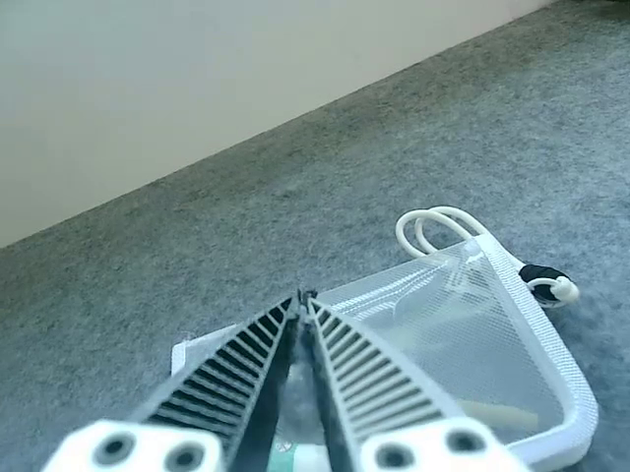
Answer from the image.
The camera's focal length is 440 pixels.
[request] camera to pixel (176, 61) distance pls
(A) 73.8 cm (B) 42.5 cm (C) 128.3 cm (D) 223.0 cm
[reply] B
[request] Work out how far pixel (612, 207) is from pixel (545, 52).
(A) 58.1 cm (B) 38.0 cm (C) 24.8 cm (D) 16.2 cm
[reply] C
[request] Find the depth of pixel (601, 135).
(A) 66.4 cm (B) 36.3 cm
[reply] B
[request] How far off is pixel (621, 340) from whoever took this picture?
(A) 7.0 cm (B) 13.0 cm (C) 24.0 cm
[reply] C
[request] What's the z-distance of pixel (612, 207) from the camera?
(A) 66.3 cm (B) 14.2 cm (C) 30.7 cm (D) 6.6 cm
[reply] C
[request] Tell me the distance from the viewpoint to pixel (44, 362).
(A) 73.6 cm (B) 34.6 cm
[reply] B
